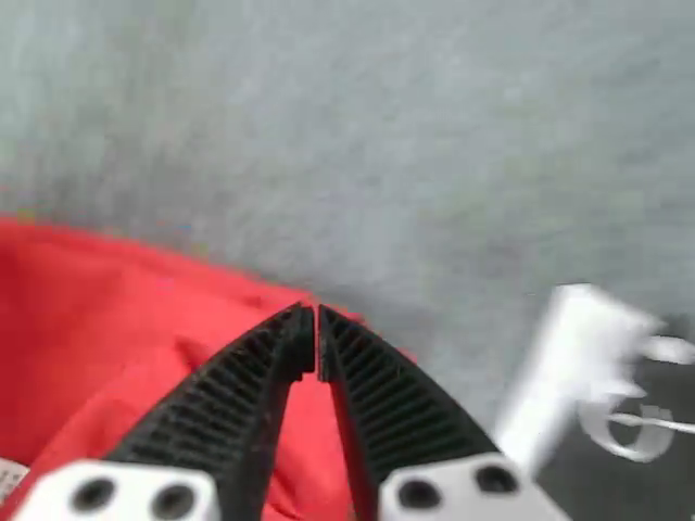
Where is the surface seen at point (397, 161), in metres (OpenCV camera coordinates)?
(0.025, -0.041, 0.215)

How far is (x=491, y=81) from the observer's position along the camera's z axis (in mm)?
218

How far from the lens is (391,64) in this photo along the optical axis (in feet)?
0.705

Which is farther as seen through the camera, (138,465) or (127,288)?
(127,288)

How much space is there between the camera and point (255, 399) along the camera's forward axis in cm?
9.8

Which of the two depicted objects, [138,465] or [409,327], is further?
[409,327]

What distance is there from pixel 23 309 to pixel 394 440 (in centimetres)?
18.0

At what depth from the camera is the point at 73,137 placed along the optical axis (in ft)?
0.676

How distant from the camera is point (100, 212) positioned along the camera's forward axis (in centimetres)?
20.6

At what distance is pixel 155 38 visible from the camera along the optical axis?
208mm

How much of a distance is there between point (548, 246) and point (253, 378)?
16.4 cm

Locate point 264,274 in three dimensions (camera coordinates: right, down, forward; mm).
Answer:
(-33, 9, 211)

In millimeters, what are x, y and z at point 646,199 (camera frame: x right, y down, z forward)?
(138, -25, 225)

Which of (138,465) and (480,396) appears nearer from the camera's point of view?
(138,465)

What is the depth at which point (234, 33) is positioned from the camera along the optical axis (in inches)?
8.28

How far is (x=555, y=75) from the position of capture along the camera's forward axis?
0.220m

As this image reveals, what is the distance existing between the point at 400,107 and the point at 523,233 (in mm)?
78

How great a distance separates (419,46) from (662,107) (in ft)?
0.377

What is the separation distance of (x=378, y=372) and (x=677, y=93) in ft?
0.696

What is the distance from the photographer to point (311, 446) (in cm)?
21.3

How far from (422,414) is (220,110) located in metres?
0.162
